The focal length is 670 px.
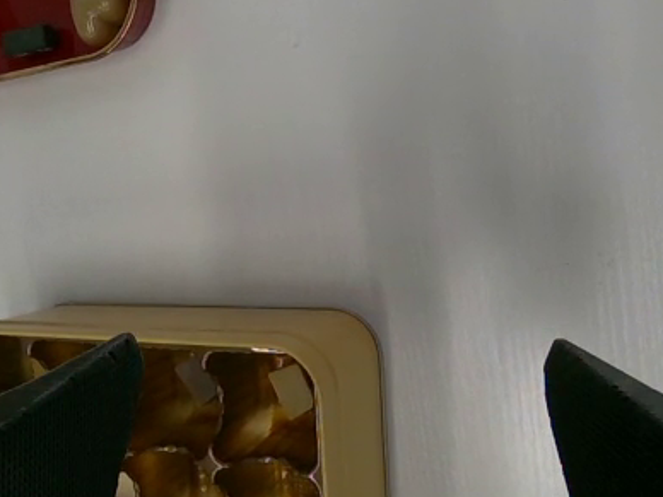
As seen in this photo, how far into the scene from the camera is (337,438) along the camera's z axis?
0.748 ft

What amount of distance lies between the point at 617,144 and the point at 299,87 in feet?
0.399

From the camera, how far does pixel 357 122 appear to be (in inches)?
10.29

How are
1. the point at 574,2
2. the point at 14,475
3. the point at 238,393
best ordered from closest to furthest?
the point at 14,475 < the point at 574,2 < the point at 238,393

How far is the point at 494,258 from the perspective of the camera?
0.807ft

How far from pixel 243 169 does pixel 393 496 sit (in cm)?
15.0

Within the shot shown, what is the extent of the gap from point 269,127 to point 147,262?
0.087 meters

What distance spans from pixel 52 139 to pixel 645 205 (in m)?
0.261

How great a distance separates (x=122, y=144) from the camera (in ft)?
1.007

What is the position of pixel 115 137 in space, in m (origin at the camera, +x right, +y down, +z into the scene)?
(-0.098, -0.050, 0.308)

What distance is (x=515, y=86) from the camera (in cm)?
23.6

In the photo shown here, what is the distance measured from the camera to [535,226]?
239 millimetres

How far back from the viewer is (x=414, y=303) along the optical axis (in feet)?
0.855

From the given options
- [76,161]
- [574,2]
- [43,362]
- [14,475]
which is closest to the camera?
[14,475]

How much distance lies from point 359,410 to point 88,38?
19.6cm

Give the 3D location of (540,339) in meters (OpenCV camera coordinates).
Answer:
(0.077, 0.033, 0.242)

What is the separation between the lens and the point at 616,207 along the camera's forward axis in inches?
8.95

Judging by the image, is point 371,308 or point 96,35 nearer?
point 371,308

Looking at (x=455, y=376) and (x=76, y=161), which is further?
(x=76, y=161)

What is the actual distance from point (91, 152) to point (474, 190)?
17.9 centimetres

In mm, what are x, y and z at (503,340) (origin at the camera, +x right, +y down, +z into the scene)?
(65, 35, 248)

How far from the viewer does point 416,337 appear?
26.2cm

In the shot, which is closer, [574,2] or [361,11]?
[574,2]
